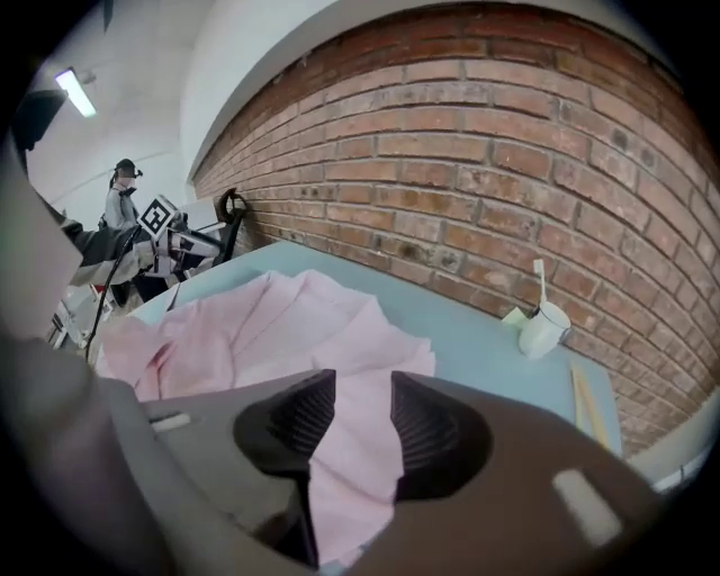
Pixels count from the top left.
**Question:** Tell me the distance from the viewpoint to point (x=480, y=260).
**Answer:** about 31.0cm

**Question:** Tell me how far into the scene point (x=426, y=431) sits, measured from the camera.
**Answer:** about 7.1cm

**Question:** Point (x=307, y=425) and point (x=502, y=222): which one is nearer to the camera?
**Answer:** point (x=307, y=425)

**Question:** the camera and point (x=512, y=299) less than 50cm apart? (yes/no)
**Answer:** yes

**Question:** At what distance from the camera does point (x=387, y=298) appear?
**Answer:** about 38.8cm

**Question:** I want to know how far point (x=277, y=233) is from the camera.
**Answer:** about 74.9cm

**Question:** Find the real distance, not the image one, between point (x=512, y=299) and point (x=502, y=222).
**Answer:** about 16.7cm

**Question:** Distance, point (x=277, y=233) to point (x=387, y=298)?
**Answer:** about 65.7cm

